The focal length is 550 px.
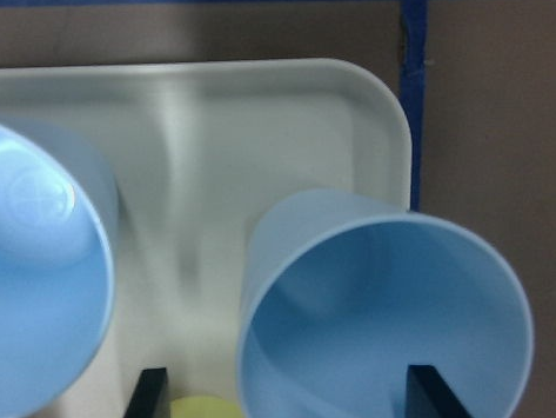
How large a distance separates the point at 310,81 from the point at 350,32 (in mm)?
24

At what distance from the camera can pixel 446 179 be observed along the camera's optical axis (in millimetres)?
223

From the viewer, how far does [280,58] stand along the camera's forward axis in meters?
0.20

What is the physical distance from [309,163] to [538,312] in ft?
0.40

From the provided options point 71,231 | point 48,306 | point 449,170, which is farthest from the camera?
point 449,170

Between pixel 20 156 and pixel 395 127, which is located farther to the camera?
pixel 395 127

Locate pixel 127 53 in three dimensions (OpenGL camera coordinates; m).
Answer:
(-0.054, 0.056, -0.193)

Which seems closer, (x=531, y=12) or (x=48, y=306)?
(x=48, y=306)

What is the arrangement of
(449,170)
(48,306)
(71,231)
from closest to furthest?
(48,306), (71,231), (449,170)

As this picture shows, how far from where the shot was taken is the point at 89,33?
0.621 ft

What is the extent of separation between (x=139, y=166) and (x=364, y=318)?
0.337 feet

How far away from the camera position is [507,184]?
228 mm

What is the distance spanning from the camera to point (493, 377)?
15.3cm

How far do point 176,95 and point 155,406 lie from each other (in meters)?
0.11

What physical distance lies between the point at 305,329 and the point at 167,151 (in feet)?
0.28

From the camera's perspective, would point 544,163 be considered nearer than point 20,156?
No

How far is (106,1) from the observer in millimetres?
188

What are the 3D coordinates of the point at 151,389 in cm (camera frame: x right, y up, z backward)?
(-3.2, -4.6, -13.8)

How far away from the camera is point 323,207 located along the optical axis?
16.9 centimetres

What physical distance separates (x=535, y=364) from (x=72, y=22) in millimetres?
239

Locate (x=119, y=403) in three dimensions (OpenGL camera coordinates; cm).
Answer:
(-6.6, -8.0, -22.4)

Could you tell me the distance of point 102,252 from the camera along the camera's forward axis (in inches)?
7.51

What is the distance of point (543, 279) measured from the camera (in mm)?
241
